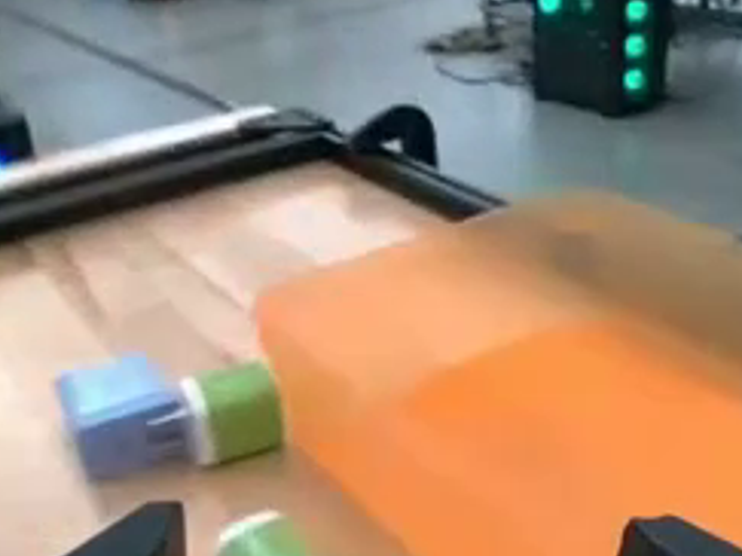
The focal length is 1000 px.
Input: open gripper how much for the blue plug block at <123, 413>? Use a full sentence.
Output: The physical width of the blue plug block at <123, 413> comes out to 49 millimetres.
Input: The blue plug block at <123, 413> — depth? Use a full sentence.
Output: In this image, the depth of the blue plug block at <123, 413> is roughly 422 millimetres.
